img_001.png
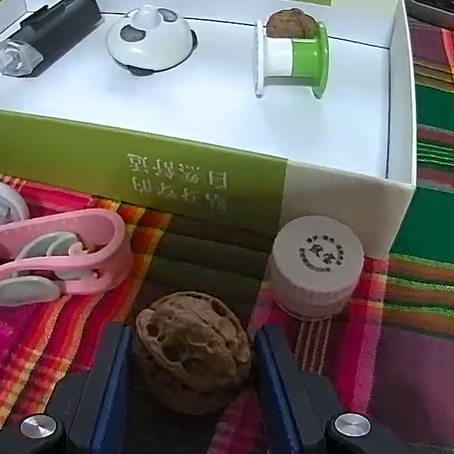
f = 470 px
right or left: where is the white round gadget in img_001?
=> left
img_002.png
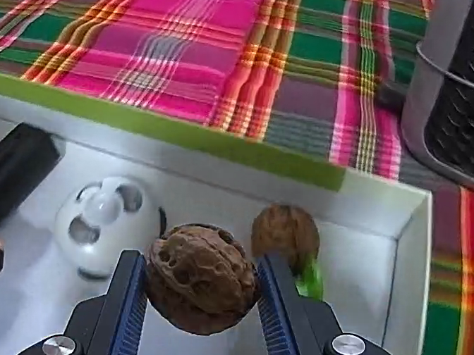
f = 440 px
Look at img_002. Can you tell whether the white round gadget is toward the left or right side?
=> left
